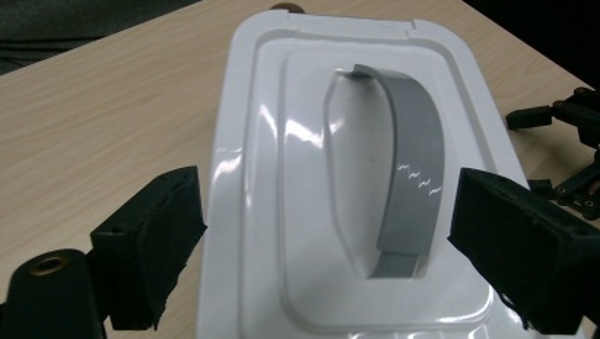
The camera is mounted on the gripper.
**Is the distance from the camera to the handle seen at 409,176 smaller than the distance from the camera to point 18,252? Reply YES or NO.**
YES

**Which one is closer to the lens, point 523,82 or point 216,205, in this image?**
point 216,205

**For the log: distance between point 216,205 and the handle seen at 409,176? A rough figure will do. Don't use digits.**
nine centimetres

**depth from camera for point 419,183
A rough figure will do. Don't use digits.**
fourteen centimetres

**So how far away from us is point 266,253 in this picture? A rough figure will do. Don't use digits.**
fifteen centimetres

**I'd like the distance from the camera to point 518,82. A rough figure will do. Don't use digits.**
forty-one centimetres

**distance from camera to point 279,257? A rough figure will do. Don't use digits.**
fifteen centimetres

